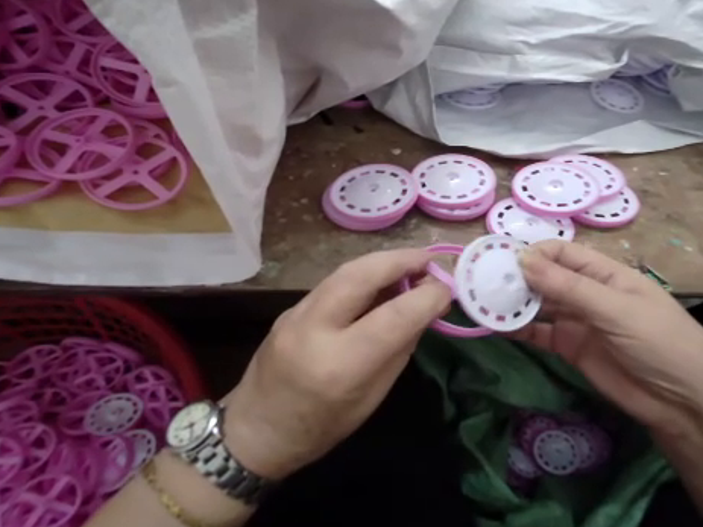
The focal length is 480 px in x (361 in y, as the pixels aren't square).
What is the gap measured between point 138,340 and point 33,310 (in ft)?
0.460

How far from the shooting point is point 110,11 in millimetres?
130

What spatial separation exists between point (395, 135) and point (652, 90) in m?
0.298

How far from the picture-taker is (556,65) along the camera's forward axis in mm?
333

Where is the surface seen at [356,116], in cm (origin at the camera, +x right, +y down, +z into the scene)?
(0.4, -18.0, 42.4)

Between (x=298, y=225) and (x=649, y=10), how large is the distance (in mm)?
338

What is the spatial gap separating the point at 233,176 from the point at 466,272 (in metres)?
0.125

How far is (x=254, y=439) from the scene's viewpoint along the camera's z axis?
0.249 meters

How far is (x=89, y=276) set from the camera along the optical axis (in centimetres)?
31.7

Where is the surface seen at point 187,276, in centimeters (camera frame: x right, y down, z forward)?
(-10.3, 0.8, 33.1)

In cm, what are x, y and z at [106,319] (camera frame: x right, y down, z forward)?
(-31.6, 8.7, 70.9)

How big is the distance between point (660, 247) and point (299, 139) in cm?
31.0

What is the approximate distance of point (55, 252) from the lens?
0.323 meters

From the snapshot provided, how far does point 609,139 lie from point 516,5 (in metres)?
0.172

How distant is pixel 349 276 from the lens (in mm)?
222

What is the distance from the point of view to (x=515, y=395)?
532 millimetres

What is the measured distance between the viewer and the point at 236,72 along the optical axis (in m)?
0.184

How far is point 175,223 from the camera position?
0.341 meters
